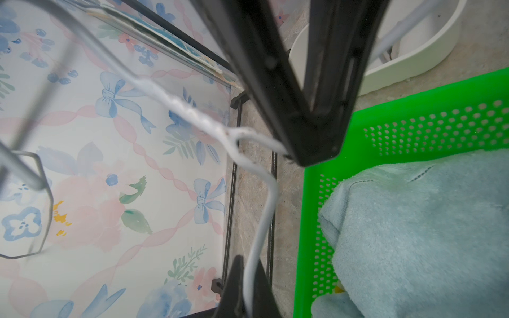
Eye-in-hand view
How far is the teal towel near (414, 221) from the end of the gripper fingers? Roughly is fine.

142 mm

